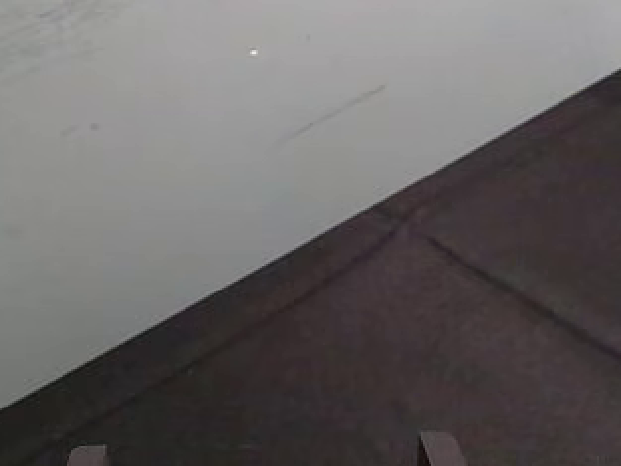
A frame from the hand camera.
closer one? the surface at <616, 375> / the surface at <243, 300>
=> surface at <616, 375>
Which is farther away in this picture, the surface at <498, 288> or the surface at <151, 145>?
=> surface at <151, 145>
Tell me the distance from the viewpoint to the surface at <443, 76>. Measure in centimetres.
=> 77.0
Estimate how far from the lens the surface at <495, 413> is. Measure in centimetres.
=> 39.1
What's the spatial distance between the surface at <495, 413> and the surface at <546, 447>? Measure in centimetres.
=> 3.5
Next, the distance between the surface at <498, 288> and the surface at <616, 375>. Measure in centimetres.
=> 10.5
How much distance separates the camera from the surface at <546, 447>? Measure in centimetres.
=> 36.0
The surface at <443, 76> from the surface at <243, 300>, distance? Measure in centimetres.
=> 33.5
